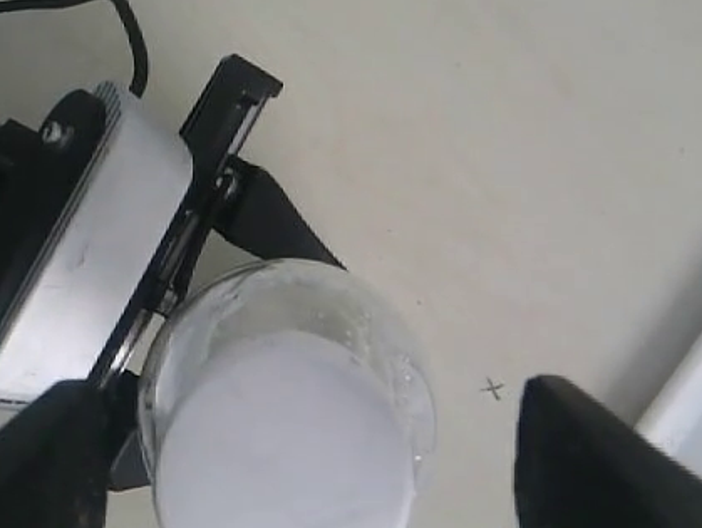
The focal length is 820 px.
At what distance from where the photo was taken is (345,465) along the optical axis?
12.6cm

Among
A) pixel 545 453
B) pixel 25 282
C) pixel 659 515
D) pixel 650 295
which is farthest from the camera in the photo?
pixel 650 295

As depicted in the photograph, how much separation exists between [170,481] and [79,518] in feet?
0.064

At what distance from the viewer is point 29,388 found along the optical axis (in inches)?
6.80

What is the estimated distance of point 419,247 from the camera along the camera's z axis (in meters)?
0.353

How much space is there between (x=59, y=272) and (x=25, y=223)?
0.012 m

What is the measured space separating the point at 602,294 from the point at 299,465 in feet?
0.803

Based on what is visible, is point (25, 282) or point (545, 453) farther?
point (25, 282)

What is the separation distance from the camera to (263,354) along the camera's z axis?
0.129 m

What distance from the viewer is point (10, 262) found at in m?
0.165

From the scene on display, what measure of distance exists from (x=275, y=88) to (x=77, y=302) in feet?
0.356

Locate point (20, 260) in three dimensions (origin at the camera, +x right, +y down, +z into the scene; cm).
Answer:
(-6.7, -0.1, 16.5)

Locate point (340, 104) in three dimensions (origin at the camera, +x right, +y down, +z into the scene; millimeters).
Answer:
(-4, -70, 361)

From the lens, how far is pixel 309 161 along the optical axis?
360mm

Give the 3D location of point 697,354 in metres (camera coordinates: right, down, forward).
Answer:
(0.133, 0.034, 0.332)

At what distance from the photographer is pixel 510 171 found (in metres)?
0.352

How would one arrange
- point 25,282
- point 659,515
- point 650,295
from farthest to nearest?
point 650,295 > point 25,282 > point 659,515

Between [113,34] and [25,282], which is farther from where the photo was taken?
[113,34]

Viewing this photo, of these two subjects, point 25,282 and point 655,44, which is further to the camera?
point 655,44

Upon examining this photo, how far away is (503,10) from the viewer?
1.173 feet

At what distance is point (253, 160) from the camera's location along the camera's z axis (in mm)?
362

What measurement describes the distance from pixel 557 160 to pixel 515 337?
7.6cm

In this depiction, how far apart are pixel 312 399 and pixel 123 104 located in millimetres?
78
